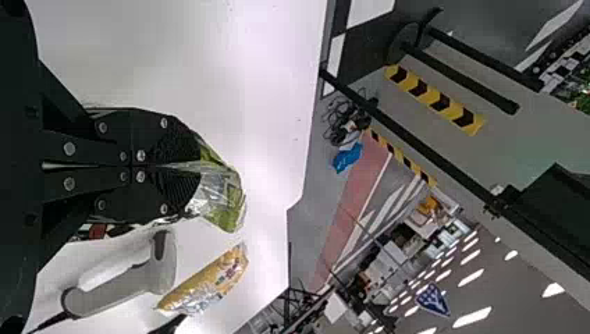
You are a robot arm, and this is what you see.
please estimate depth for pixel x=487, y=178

208.5 cm

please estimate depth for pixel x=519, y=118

206.3 cm

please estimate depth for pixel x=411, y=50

209.5 cm

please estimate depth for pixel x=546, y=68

719.9 cm

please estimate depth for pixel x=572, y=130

202.9 cm

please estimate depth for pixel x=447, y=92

216.6 cm

